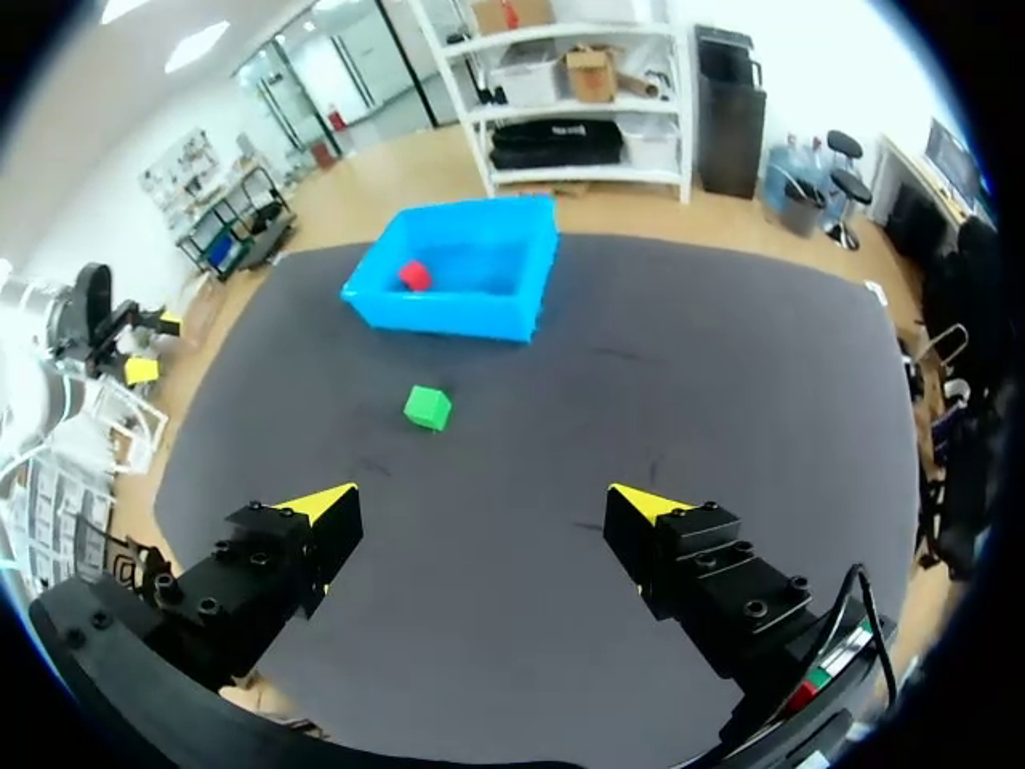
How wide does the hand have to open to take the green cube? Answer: Best guess: 4.3cm.
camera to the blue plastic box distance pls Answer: The blue plastic box sits about 43.6cm away.
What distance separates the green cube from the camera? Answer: It's about 30.9cm away.
